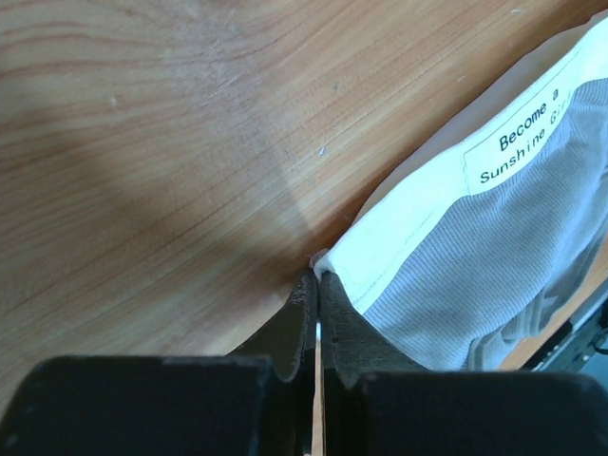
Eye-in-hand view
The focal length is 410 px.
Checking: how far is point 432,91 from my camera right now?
144 millimeters
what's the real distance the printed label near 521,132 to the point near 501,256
54 millimeters
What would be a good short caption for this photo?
Gripper pinching cloth on a wooden surface
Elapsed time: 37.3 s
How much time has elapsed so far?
The elapsed time is 37.3 seconds.
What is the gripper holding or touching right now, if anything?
It is pinching the white edge of a piece of fabric.
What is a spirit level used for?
A spirit level is used to check whether a surface is perfectly horizontal or vertical.
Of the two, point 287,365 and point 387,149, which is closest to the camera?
point 287,365
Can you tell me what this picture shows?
A dark two-fingered gripper is at the edge of a light blue and white piece of fabric lying on a wood-grain surface.
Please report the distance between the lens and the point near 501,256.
179 millimeters
